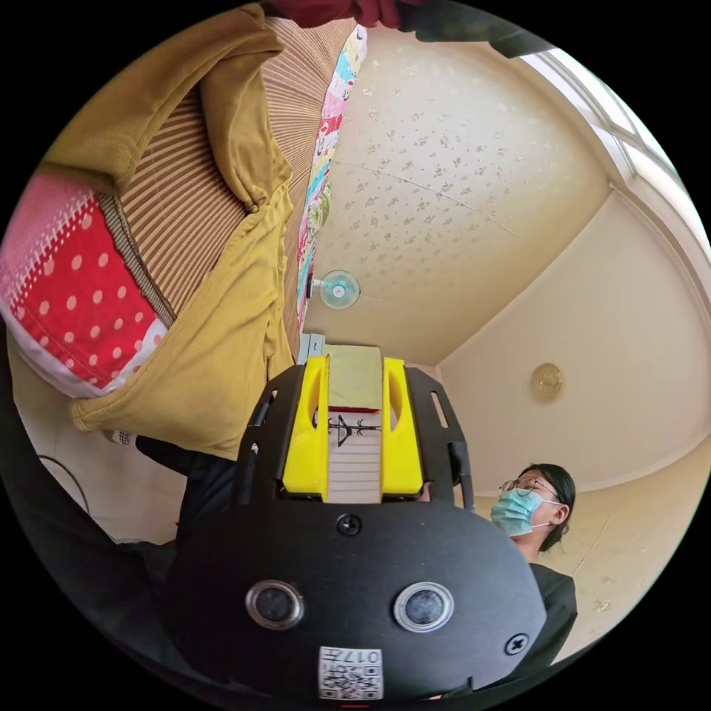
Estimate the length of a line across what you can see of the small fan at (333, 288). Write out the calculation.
True size ≈ 52.7 cm
Endpoints: (331, 308), (336, 270)
Size in pixels = sqrt((336 - 331)^2 + (308 - 270)^2) = 38 px
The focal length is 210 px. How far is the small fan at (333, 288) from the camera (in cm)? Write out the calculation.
Distance from the camera = focal length * true size / size in pixels = 210 * 52.7 / 38 = 291.2 cm
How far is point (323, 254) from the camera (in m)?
2.703
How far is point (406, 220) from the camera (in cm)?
226.4
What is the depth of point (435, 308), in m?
3.707
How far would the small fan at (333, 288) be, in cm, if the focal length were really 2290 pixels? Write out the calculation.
Distance from the camera = focal length * true size / size in pixels = 2290 * 52.7 / 38 = 3175.9 cm
